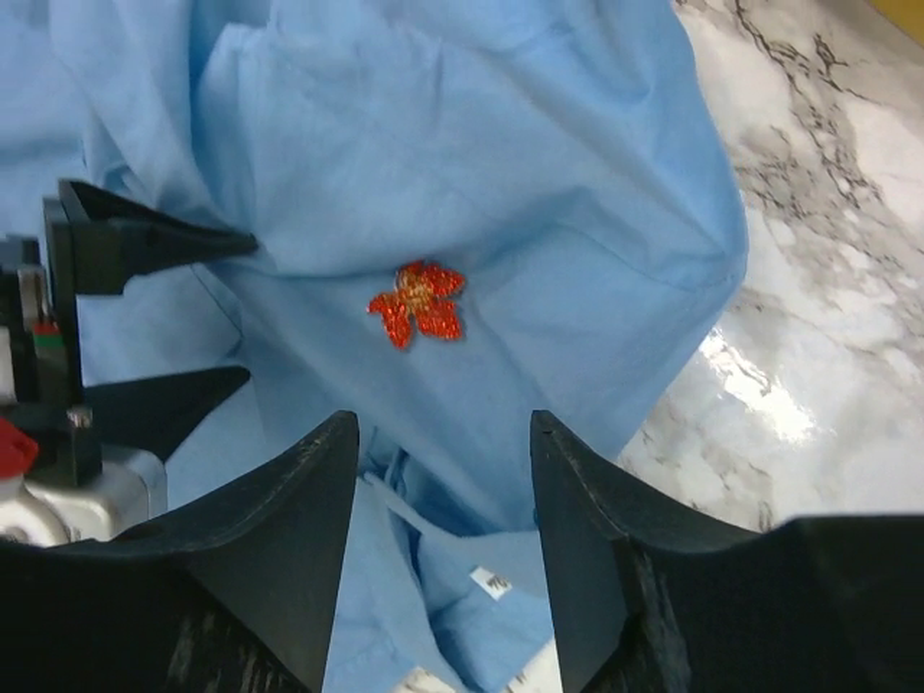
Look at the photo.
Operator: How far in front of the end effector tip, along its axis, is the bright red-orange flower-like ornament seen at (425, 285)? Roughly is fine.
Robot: 12 cm.
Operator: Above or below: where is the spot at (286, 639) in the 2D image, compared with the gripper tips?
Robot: Below.
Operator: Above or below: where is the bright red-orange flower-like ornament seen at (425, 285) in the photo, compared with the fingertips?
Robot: Above.
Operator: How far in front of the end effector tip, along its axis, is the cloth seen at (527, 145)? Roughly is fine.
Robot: 13 cm.
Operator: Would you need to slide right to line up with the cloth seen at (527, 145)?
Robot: Yep.
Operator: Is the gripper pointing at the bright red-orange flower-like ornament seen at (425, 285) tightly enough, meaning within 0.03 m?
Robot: Nope.
